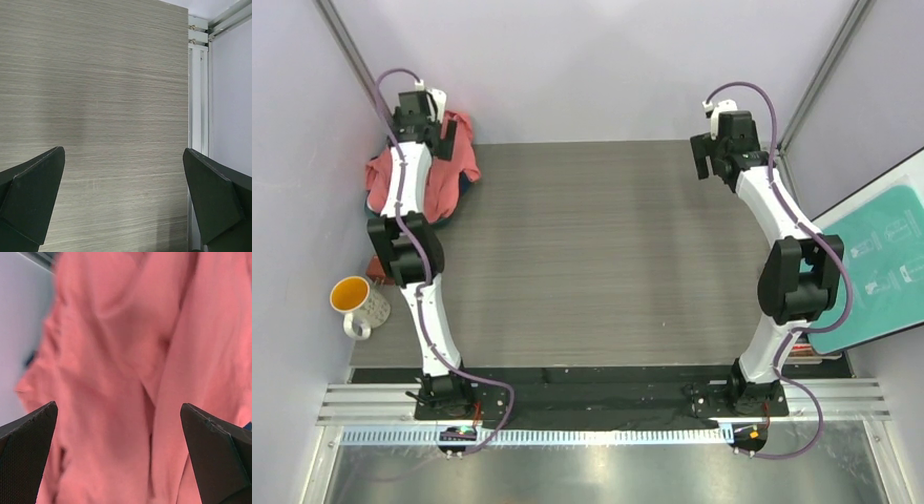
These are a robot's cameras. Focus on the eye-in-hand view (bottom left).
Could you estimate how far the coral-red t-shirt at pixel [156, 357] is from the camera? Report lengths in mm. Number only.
206
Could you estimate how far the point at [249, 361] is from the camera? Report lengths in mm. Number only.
178
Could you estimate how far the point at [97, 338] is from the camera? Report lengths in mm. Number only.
219
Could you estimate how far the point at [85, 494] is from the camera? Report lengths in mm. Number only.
227
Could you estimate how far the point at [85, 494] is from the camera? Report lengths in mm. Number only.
228
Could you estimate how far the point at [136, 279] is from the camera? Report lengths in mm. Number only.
198
